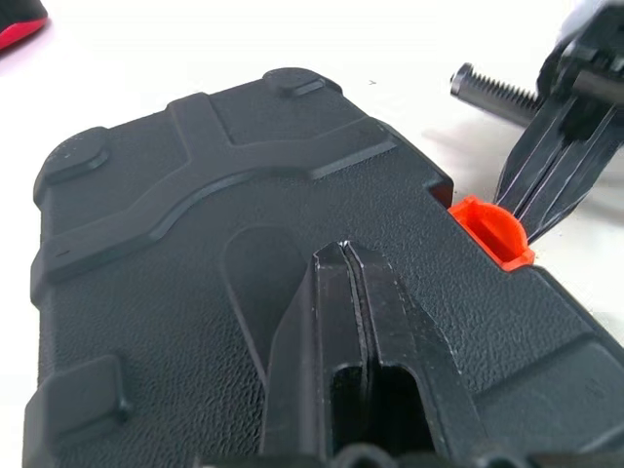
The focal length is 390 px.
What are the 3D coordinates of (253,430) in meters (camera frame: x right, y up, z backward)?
(-0.012, -0.041, -0.081)

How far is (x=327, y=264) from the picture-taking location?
8.2 cm

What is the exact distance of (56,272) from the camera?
0.363ft

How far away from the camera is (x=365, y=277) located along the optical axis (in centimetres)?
7.5

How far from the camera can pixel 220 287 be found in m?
0.10

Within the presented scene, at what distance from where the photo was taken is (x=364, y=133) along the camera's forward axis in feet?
0.46

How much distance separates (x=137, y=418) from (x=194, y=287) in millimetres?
34

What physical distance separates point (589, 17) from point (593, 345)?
0.12m

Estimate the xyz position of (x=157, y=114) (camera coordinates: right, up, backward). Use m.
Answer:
(-0.065, 0.052, -0.162)

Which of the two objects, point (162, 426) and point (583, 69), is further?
point (583, 69)

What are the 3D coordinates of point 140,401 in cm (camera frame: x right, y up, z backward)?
(-3.9, -3.8, -8.8)

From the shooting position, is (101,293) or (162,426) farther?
(101,293)

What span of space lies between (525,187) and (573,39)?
0.06 metres

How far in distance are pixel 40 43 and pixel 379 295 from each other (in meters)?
0.43

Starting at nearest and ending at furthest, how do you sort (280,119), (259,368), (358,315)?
(358,315) → (259,368) → (280,119)

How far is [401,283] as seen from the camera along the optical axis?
7.9cm

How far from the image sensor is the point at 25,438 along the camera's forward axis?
0.280 ft

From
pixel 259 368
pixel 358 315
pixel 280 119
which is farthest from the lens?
pixel 280 119

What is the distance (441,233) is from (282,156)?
59mm

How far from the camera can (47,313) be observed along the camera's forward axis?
0.347 ft

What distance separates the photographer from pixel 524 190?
13.5 centimetres

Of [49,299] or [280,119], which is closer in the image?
[49,299]

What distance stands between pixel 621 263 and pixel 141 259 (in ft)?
0.61
